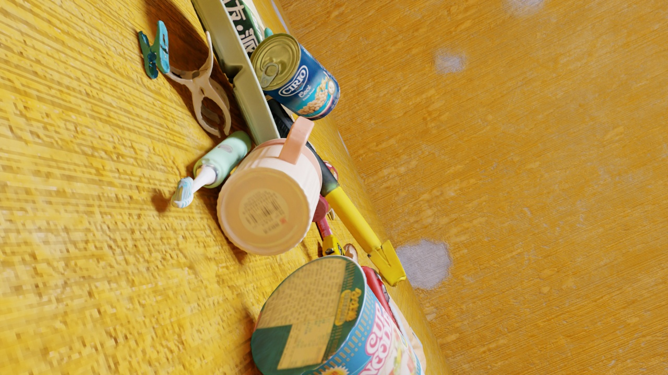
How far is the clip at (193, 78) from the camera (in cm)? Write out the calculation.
Edges: (205, 32), (230, 124)
Physical size across the line of sight ≈ 8.9 cm
Apparent size = √((230 - 205)² + (124 - 32)²) = 95 px
Focal length ≈ 480 px
Depth = focal length × physical size / apparent size = 480 × 8.9 / 95 = 45.0 cm
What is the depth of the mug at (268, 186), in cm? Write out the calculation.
Edges: (297, 118), (297, 245)
Physical size across the line of sight ≈ 11.4 cm
Apparent size = 245 - 118 = 127 px
Depth = focal length × physical size / apparent size = 480 × 11.4 / 127 = 43.1 cm
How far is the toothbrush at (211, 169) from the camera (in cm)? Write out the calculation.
Edges: (175, 206), (247, 134)
Physical size across the line of sight ≈ 8.8 cm
Apparent size = √((247 - 175)² + (206 - 134)²) = 102 px
Depth = focal length × physical size / apparent size = 480 × 8.8 / 102 = 41.4 cm
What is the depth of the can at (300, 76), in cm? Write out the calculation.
Edges: (259, 44), (328, 114)
Physical size across the line of sight ≈ 12.9 cm
Apparent size = √((328 - 259)² + (114 - 44)²) = 98 px
Depth = focal length × physical size / apparent size = 480 × 12.9 / 98 = 63.2 cm
